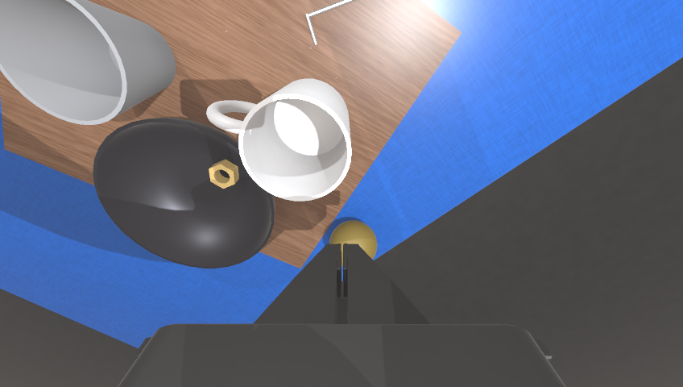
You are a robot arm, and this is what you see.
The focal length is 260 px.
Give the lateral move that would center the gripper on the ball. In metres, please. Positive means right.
0.014
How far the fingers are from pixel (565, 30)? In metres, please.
0.278
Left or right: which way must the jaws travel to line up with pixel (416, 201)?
right
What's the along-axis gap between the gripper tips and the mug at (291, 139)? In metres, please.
0.169
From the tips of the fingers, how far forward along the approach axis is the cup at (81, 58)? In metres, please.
0.141
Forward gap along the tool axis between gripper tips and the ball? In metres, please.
0.134
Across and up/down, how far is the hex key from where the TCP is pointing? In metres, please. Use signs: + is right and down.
-0.019, -0.117
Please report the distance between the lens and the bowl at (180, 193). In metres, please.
0.297
